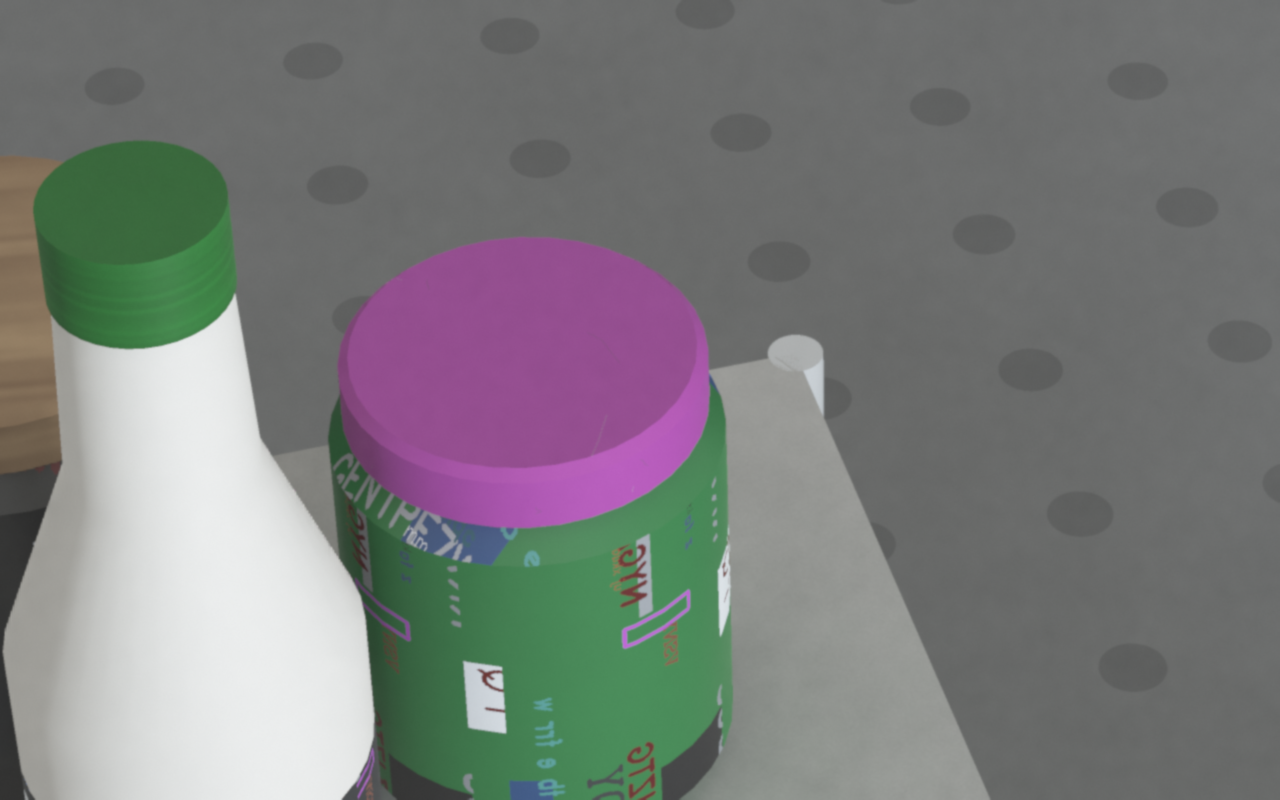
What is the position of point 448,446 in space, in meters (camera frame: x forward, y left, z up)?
(0.937, 0.035, -0.009)

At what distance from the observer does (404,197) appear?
1.493m

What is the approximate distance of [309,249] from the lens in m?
1.477

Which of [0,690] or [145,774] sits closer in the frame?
[145,774]

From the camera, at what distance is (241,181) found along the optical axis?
1.501 m

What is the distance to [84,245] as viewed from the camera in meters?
0.779

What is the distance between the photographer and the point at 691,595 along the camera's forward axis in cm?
96.8

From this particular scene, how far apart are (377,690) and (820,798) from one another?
91 millimetres

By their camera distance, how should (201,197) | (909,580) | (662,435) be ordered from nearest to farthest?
(201,197) < (662,435) < (909,580)

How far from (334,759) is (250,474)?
56mm

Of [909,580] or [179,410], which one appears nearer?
[179,410]

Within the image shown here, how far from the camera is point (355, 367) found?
95.4 cm

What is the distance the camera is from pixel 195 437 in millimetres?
801

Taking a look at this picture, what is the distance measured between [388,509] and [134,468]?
151 mm

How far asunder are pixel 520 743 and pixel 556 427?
69mm

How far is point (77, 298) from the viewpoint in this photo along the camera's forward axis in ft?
2.568

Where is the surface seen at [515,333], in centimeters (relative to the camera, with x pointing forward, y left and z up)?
(96.0, 2.3, 1.2)
